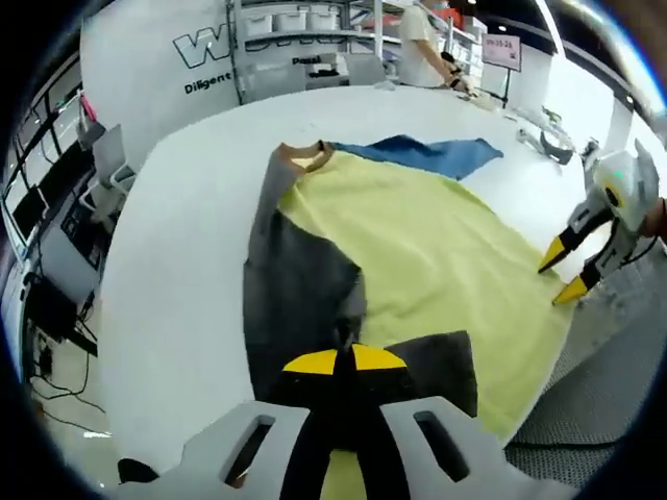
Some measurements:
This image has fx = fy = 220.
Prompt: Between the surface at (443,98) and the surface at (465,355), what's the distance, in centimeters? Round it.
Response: 127 centimeters.

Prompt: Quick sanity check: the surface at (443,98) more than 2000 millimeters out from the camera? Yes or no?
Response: No.

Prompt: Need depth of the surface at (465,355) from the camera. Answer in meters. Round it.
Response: 0.13 meters.

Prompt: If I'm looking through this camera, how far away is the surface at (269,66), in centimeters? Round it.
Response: 157 centimeters.

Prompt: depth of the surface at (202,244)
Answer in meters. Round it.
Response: 0.22 meters.

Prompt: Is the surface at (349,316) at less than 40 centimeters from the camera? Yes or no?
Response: Yes.

